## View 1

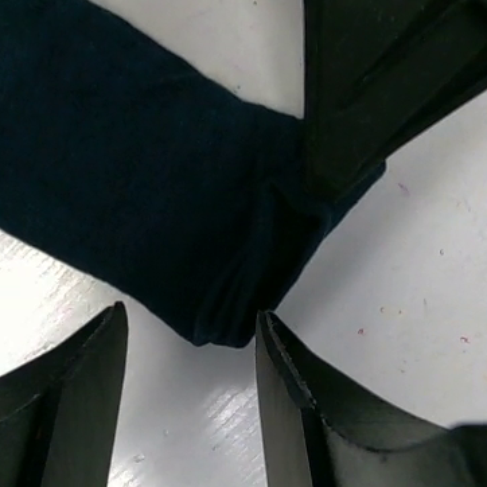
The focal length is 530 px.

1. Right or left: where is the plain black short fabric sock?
Left.
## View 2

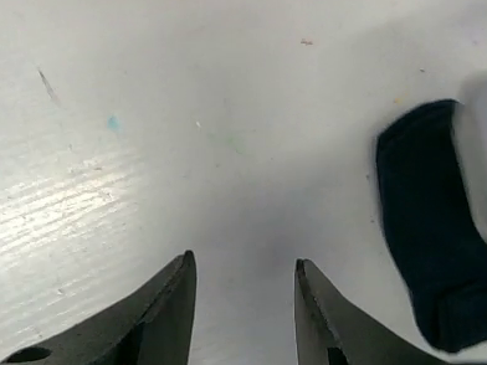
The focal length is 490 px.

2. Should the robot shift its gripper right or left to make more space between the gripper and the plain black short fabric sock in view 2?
Left.
